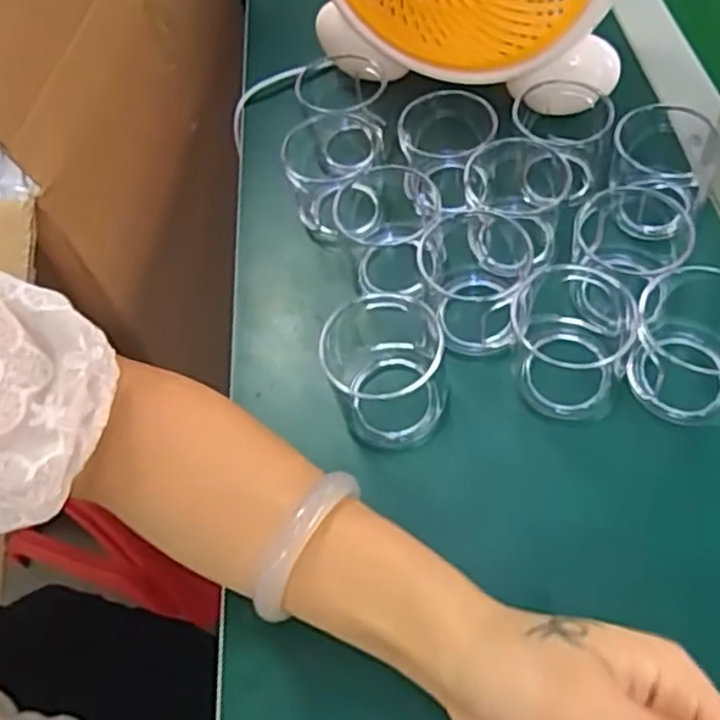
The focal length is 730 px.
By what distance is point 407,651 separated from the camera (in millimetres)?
281

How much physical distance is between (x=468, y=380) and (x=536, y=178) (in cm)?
15.8

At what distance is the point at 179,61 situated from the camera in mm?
539

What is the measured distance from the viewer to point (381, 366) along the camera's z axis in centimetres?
40.5

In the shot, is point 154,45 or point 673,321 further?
point 154,45

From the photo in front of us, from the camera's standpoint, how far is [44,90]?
1.250 ft

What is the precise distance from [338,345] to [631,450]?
0.161m

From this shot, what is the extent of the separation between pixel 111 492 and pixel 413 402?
14.9 cm

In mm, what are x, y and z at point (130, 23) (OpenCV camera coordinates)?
(-150, -224, 465)

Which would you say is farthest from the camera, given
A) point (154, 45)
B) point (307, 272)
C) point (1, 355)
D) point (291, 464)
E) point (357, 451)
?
point (154, 45)

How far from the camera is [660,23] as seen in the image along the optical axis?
504 millimetres

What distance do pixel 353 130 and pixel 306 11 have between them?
280mm

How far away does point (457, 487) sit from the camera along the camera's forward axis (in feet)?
1.211

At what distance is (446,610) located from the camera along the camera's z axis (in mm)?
271

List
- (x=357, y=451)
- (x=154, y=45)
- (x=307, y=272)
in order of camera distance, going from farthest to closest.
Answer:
(x=154, y=45), (x=307, y=272), (x=357, y=451)

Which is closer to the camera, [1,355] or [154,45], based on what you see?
[1,355]

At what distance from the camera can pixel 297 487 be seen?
33.6 centimetres

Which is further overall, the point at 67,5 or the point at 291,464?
the point at 67,5

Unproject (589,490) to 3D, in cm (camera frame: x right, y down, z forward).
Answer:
(11.1, 5.9, 35.7)

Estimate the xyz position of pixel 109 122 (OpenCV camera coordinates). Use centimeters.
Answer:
(-15.4, -15.0, 44.6)

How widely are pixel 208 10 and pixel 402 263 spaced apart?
328mm

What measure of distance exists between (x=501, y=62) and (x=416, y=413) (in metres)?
0.248

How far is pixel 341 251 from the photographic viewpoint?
17.58 inches
